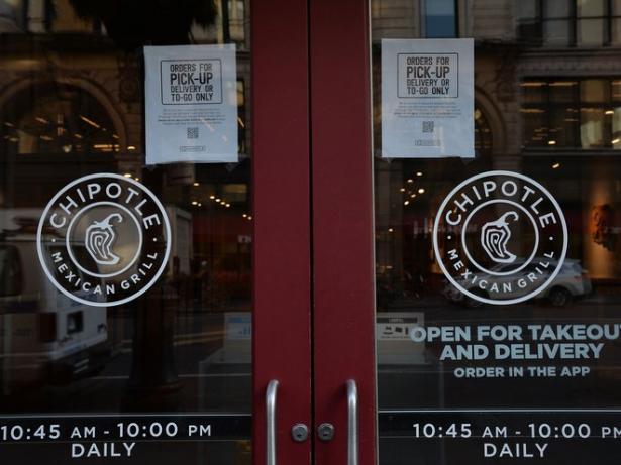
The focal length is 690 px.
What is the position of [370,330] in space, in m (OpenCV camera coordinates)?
(0.22, 0.36, 2.54)

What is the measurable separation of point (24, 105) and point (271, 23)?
3.77 feet

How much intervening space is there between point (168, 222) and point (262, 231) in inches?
18.1

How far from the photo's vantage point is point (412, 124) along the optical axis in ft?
9.01

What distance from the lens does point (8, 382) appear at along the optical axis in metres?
2.88

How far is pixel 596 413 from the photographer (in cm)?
272

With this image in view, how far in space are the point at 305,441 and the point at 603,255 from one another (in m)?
1.38

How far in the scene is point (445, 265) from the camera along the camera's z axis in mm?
2721

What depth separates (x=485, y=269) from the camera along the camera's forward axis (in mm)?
2721

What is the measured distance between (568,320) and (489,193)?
0.59 metres

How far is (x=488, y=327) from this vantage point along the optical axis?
8.92 feet

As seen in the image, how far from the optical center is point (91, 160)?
2.86 meters

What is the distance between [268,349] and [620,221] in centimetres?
149

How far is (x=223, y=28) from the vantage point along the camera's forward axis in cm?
278

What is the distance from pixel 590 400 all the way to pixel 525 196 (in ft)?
2.81

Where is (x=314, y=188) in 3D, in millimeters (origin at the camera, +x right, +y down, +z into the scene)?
(15, -165, 2559)

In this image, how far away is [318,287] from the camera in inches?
99.7

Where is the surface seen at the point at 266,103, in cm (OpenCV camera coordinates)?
(-17, -49, 260)
